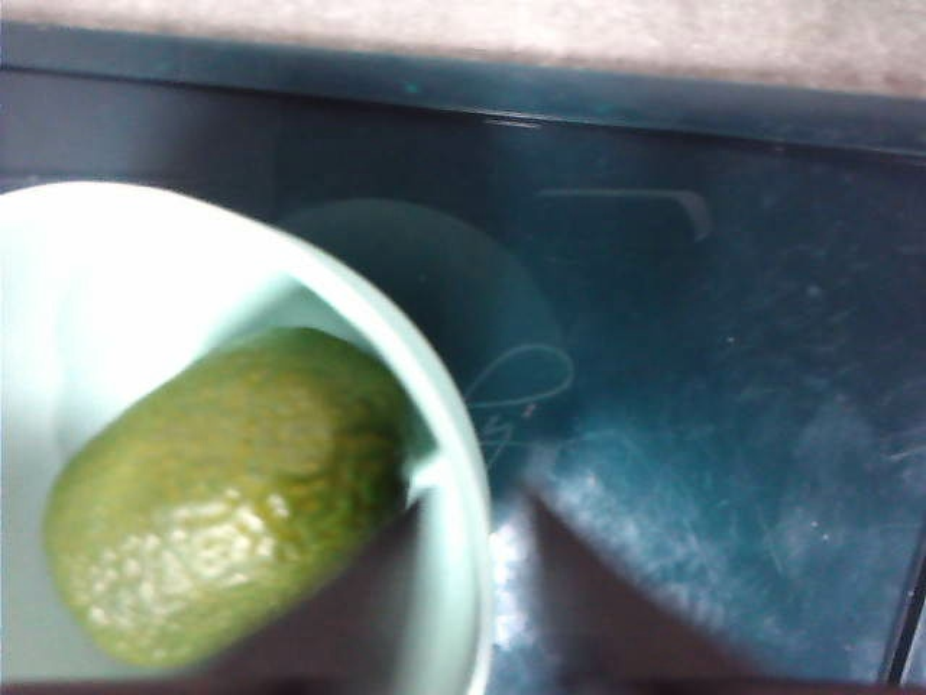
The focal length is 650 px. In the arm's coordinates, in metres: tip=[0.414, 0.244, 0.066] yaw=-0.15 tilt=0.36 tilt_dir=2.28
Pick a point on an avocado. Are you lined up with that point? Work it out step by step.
Avocado: at (232, 493)
Going straight down, the gripper lands at: (479, 502)
Offset right in the picture ≈ -0.027 m
Offset up in the picture ≈ 0.012 m
Picture right, in the arm's axes = (cos(yaw), sin(yaw)) = (cos(-0.15), sin(-0.15)) = (0.989, -0.149)
Picture up, in the arm's axes = (-sin(yaw), cos(yaw)) = (0.149, 0.989)
Move = offset right × picture right + offset up × picture up = -0.027 × (0.989, -0.149) + 0.012 × (0.149, 0.989) = (-0.025, 0.016) m
Goal = tip + move = (0.414, 0.244) + (-0.025, 0.016) = (0.389, 0.260) m
Distance to move = √((-0.025)² + 0.016²) = 0.030 m
Lined up (within 0.02 m)? 0.030 ≥ 0.02, so no
